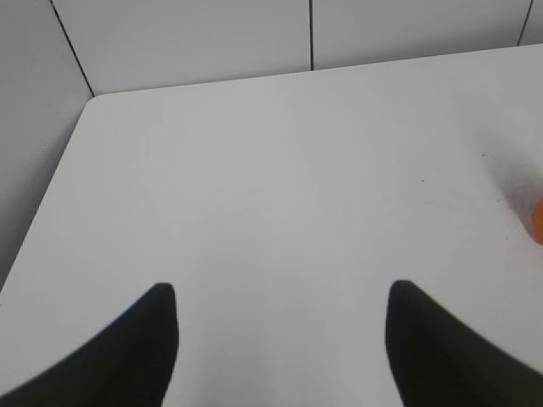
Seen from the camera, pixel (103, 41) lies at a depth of 71.9 cm.
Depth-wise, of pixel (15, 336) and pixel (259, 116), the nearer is pixel (15, 336).
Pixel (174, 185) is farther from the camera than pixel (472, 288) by 15.6 cm.
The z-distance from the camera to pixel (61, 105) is 69.0 cm.
